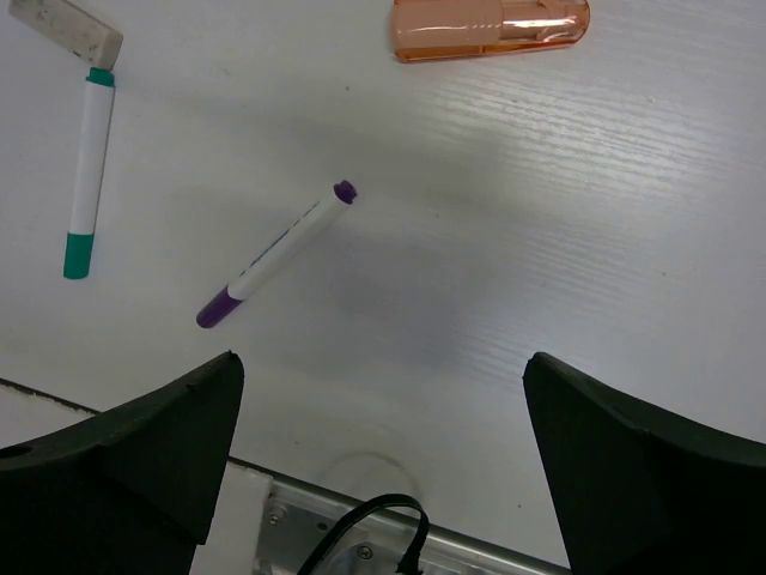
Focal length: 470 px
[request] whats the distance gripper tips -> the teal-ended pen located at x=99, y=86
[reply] 222 millimetres
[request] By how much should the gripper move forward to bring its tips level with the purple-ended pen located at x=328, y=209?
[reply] 112 millimetres
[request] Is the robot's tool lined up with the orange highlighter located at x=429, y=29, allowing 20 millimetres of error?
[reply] no
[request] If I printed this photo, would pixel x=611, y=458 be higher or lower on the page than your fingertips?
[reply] lower
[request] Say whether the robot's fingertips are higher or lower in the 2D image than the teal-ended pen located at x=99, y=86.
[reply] lower
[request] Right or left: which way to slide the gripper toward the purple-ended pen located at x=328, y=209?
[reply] left
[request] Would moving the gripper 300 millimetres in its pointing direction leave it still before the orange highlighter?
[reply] no
